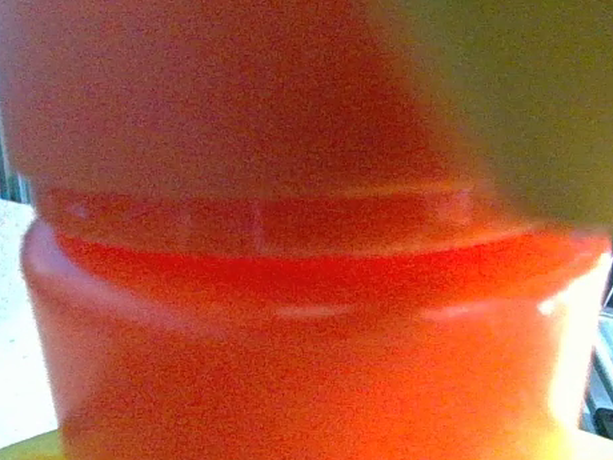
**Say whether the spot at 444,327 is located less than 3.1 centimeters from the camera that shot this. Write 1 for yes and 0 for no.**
0

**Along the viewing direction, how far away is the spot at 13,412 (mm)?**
401

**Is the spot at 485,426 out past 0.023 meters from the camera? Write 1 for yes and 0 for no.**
1

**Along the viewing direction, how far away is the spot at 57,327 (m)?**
0.051

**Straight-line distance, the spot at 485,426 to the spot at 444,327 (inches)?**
0.5

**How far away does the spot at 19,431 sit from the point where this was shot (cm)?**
38.8

